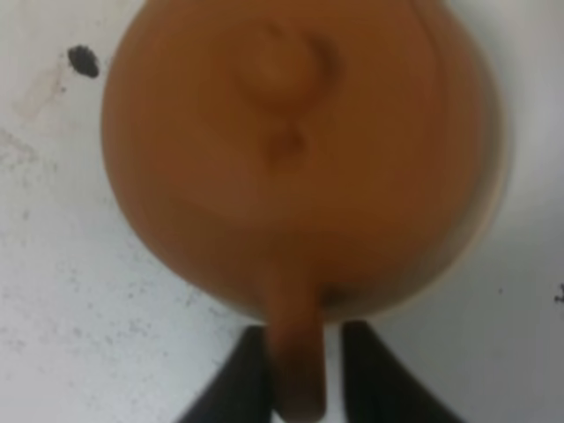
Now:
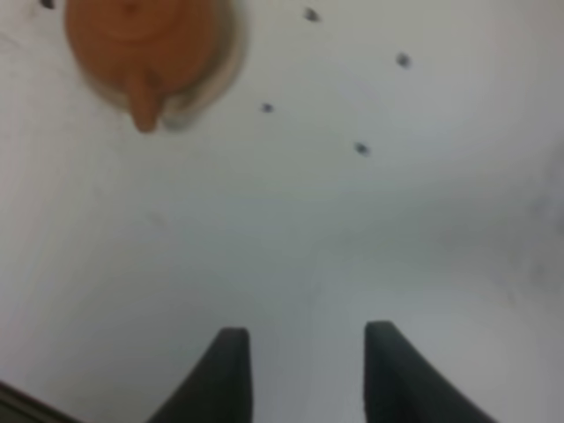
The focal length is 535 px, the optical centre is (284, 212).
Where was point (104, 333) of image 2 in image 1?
out of view
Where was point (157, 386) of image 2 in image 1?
out of view
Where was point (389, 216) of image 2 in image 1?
out of view
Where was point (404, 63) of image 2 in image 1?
out of view
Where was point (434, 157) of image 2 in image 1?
out of view
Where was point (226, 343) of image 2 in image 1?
on the gripper
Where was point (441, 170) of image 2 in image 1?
out of view
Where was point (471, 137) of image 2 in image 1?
out of view
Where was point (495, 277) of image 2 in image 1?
out of view
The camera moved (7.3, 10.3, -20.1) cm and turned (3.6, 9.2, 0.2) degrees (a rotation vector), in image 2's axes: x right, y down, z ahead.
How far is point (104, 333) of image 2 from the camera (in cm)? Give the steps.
Same point in image 1: out of view, so can't triangulate
Depth by eye ≈ 34.1 cm
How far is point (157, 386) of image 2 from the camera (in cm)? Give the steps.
Same point in image 1: out of view, so can't triangulate
Depth by eye ≈ 33.7 cm
